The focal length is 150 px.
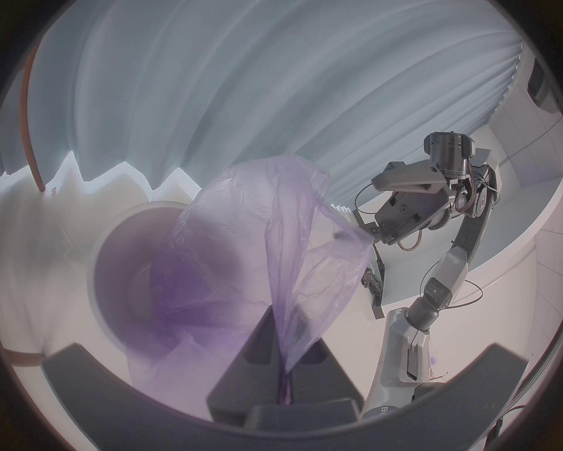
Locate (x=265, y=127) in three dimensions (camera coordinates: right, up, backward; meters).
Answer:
(-0.055, 0.342, -0.467)

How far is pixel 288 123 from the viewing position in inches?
17.52

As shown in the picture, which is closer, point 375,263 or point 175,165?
point 175,165

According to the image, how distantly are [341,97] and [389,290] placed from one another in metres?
1.567

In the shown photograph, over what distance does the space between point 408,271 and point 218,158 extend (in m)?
1.920

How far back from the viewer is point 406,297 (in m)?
0.926

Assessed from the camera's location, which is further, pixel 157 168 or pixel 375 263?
pixel 375 263

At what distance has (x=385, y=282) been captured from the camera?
1432 mm

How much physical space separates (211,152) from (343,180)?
2.911 feet

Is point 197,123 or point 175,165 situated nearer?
point 197,123

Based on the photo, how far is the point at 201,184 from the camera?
49.0 centimetres

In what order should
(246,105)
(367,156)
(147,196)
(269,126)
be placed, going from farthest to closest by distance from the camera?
(367,156), (269,126), (147,196), (246,105)

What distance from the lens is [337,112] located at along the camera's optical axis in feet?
1.310

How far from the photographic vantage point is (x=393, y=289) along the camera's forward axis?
1184mm

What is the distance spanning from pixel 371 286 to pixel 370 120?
130.9 centimetres

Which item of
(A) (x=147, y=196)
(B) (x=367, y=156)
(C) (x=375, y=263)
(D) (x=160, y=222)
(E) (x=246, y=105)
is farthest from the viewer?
(C) (x=375, y=263)

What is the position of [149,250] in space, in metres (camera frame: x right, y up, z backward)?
(-0.271, -0.048, -0.249)

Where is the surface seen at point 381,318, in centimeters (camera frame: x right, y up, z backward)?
(95.2, -88.3, -115.6)

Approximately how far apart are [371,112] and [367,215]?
67.49 inches

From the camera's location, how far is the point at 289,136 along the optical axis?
0.474m

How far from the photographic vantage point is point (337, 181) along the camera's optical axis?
985mm

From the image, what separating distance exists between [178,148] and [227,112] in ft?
0.580

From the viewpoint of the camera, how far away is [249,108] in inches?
12.41
